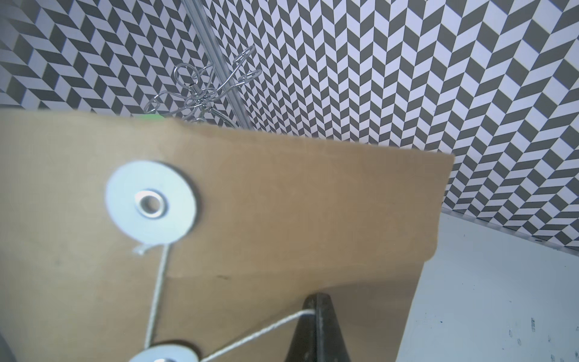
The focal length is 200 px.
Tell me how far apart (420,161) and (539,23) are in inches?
13.36

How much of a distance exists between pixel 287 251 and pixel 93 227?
2.38 inches

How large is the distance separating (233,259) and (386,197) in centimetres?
6.3

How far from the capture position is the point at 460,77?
317mm

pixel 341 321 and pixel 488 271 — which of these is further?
pixel 488 271

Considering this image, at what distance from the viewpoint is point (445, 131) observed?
381 millimetres

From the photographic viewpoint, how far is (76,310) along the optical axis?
64 millimetres

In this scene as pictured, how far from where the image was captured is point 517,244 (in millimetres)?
421

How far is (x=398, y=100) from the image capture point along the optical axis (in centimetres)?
39.5

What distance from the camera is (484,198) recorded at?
1.371 ft

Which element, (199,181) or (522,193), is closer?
(199,181)

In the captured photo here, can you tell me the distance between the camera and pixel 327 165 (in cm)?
7.2

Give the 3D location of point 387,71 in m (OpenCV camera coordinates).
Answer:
(0.155, -0.204, 0.372)

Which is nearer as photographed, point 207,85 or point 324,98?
point 324,98

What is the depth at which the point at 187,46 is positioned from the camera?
55.4cm

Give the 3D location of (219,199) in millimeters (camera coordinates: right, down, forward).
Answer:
(-27, 3, 65)

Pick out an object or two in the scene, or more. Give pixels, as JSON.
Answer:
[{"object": "white string", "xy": [250, 336]}]

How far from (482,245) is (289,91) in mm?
569
